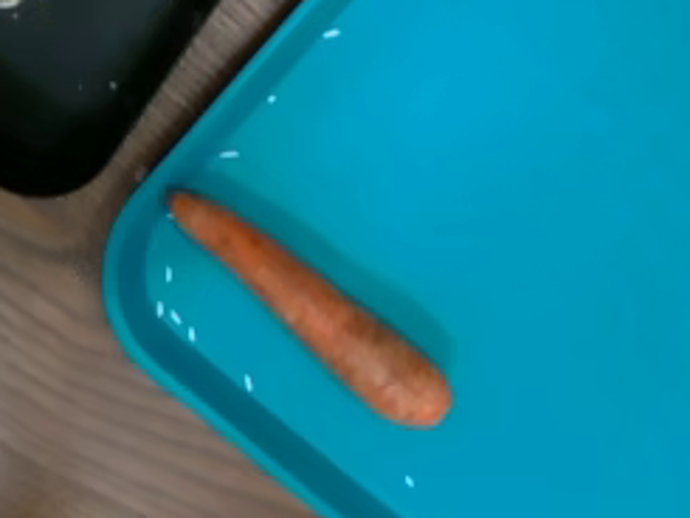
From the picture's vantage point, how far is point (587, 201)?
35.5 cm

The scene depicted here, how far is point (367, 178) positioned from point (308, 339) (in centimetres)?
6.2

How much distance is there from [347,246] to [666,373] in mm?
142

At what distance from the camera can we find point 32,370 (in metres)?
0.329

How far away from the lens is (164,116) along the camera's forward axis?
316mm

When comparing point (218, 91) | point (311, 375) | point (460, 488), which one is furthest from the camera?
point (460, 488)

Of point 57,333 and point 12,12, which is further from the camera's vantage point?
point 57,333

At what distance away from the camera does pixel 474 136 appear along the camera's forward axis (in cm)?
33.9

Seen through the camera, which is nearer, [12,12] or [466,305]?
[12,12]

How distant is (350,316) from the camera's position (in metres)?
0.322

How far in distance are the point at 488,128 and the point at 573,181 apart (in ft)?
0.129

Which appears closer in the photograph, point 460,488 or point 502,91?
point 502,91

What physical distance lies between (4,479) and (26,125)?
5.38 inches

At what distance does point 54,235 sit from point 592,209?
0.199m

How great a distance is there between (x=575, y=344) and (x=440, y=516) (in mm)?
88

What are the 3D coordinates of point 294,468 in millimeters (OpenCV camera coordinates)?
(-20, 79, 345)

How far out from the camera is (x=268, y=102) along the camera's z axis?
32.0 cm

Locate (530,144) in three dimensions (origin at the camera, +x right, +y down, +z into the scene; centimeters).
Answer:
(6.6, -4.2, 34.4)

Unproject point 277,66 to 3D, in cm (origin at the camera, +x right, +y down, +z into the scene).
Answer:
(-2.4, -6.6, 31.2)

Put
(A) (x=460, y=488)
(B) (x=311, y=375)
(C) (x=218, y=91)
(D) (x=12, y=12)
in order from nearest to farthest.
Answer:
(D) (x=12, y=12) < (C) (x=218, y=91) < (B) (x=311, y=375) < (A) (x=460, y=488)

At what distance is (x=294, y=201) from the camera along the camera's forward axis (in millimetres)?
331

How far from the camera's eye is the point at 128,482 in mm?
348

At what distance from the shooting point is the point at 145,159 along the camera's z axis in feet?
1.042
